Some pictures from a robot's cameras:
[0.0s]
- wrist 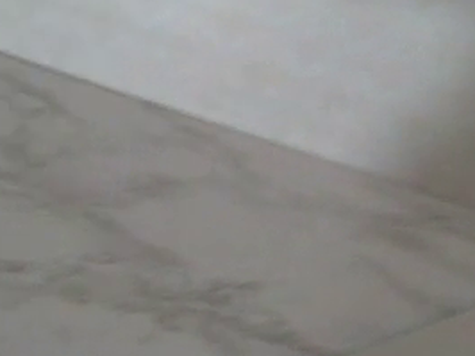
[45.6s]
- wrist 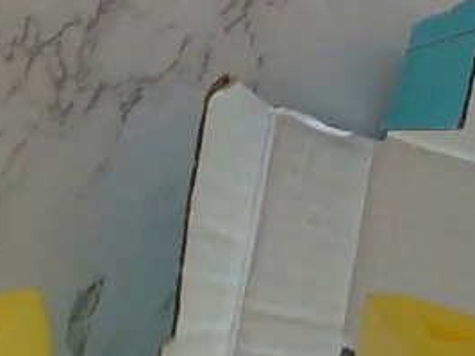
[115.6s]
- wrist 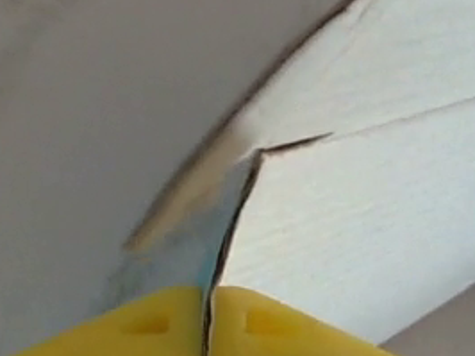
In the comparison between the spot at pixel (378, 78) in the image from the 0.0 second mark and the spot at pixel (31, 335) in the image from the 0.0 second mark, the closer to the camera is the spot at pixel (31, 335) in the image from the 0.0 second mark.
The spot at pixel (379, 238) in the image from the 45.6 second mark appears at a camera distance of 15.8 cm.
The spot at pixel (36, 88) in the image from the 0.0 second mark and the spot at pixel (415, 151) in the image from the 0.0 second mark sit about 30.7 cm from each other.
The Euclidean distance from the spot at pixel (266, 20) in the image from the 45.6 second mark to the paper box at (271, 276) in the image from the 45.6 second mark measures 5.4 cm.
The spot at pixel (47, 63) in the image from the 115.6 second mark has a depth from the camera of 23.7 cm.
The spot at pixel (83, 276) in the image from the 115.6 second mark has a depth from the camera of 22.8 cm.
